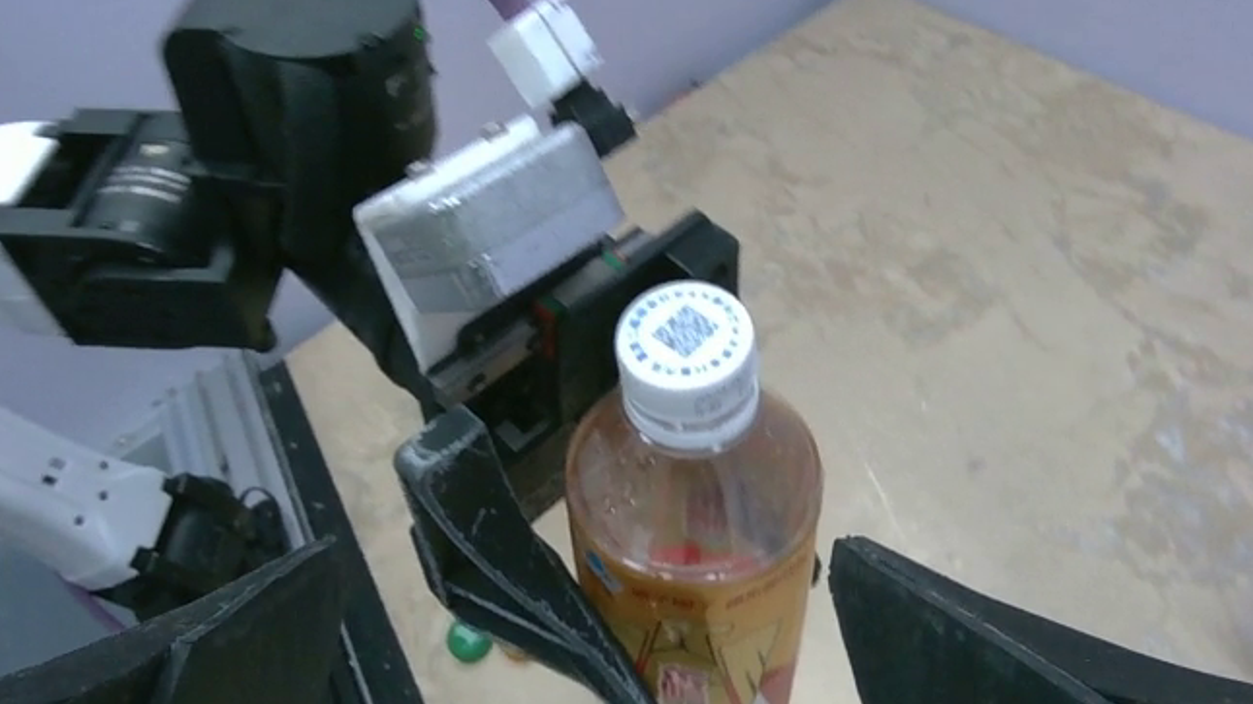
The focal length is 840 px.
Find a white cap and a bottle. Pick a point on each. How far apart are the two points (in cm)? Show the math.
White cap: pixel (685, 338), depth ~ 17.5 cm
Bottle: pixel (697, 476), depth ~ 19.1 cm
Gap across the image ~ 3.1 cm
Depth gap = 19.1 - 17.5 = 1.6 cm
Distance = sqrt(gap across the image**2 + depth gap**2) = sqrt(3.1**2 + 1.6**2) = 3.5 cm
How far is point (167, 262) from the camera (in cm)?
26.9
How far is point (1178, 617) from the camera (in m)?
0.44
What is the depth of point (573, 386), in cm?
24.3
